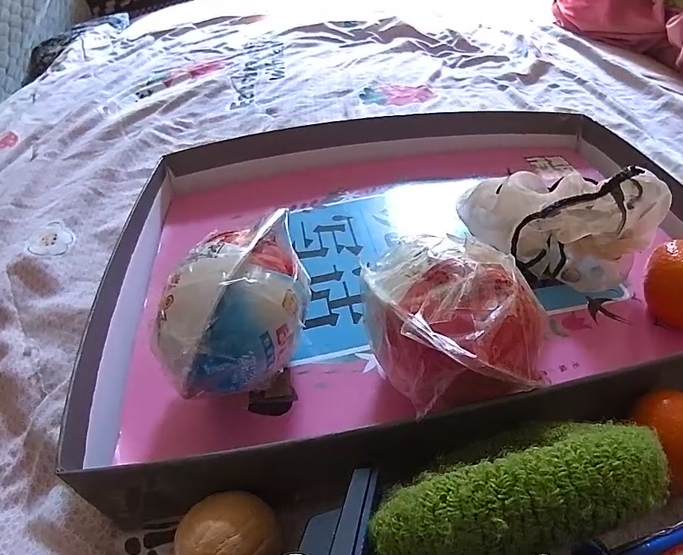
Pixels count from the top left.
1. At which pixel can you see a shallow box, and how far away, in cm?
(356, 450), 11.9 centimeters
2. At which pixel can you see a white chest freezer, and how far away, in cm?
No white chest freezer visible.
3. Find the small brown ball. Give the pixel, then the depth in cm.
(223, 535), 10.6 centimeters
